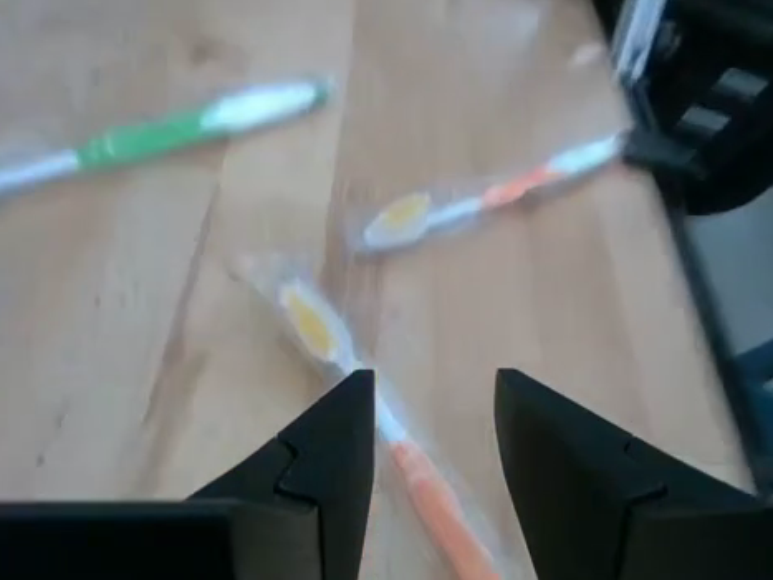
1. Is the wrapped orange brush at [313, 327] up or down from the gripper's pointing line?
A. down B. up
A.
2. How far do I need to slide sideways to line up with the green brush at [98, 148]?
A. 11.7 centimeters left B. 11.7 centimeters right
A.
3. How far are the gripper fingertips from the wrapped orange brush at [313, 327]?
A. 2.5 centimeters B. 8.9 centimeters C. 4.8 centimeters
B.
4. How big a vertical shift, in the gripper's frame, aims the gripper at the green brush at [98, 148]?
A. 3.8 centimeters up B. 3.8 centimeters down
A.
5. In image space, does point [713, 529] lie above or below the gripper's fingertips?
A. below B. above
A.
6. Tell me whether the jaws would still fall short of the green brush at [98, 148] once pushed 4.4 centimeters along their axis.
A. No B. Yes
B.
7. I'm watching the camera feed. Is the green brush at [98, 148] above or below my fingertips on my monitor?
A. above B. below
A.
